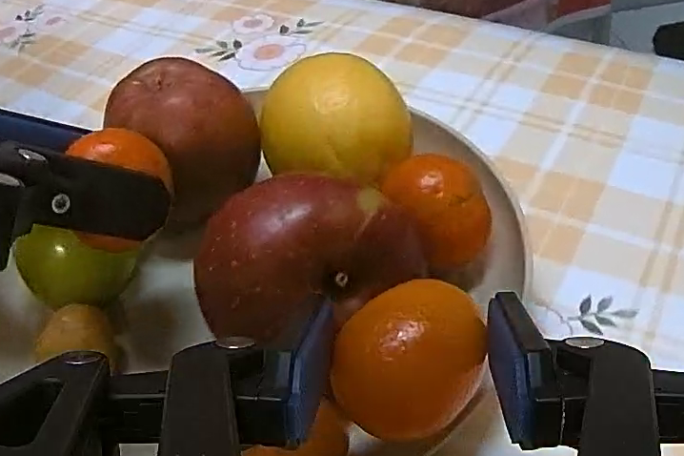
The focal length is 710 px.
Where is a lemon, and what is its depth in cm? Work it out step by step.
Position in the image: (337, 116)
Endpoints: (262, 105), (412, 132)
Apparent size = √((412 - 262)² + (132 - 105)²) = 152 px
True size ≈ 5.6 cm
Distance from the camera = focal length · true size / apparent size = 710 · 5.6 / 152 = 26.2 cm
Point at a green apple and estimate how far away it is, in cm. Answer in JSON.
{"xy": [71, 265], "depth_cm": 21.4}
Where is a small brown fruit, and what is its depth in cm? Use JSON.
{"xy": [76, 332], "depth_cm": 20.0}
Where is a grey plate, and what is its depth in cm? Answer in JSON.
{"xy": [500, 213], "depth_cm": 24.0}
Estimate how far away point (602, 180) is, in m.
0.285
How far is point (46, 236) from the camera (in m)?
0.214
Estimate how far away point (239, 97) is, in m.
0.256
